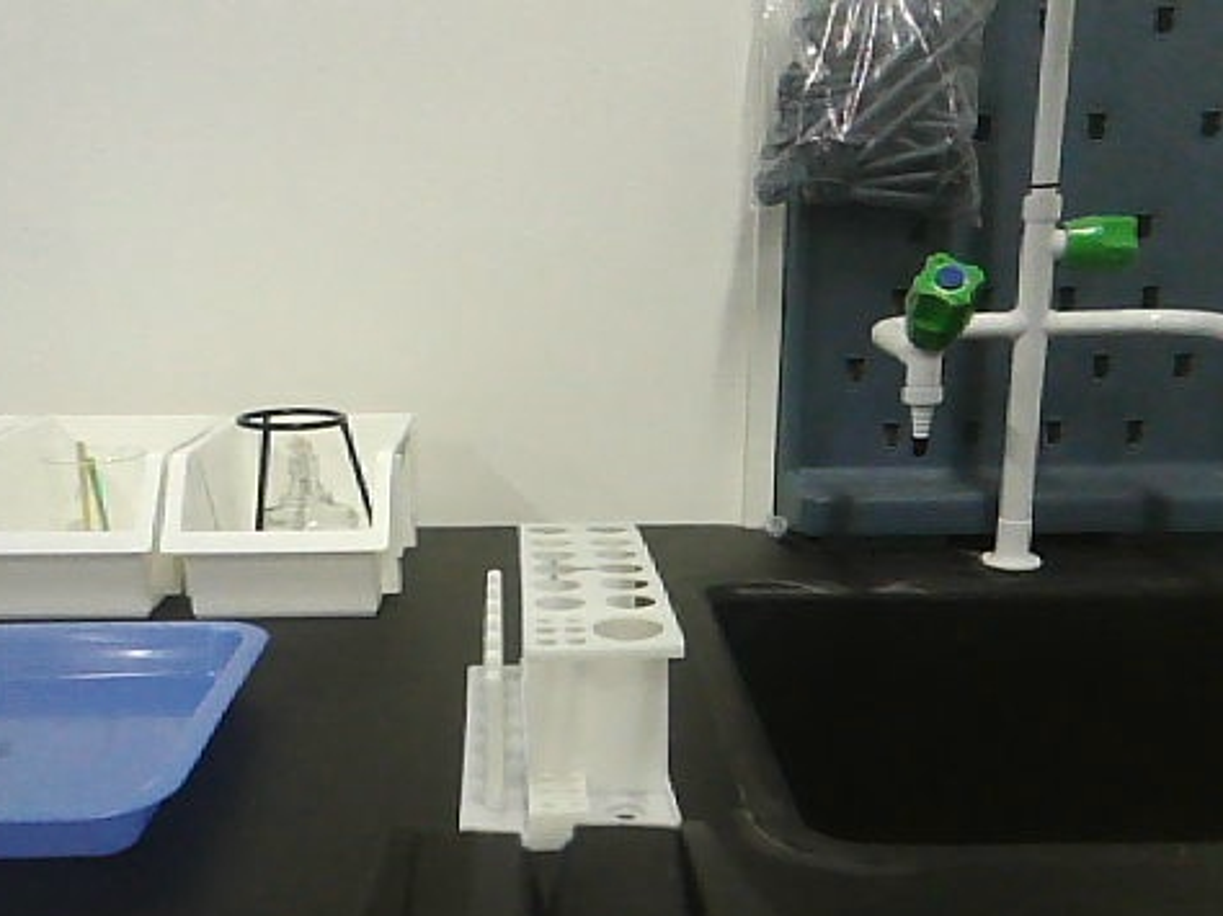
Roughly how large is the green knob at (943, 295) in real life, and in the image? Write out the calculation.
Physical size ~ 5.1 cm
Edge pixels: (923, 346), (957, 262)
Apparent size = sqrt((957 - 923)**2 + (346 - 262)**2) = 91 px
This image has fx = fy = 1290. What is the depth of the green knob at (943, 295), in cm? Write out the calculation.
Depth = focal length * physical size / apparent size = 1290 * 5.1 / 91 = 72.3 cm
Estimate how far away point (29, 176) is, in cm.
107.8
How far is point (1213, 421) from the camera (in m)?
1.102
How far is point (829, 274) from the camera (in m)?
1.063
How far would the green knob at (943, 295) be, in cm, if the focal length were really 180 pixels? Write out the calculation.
Depth = focal length * physical size / apparent size = 180 * 5.1 / 91 = 10.1 cm
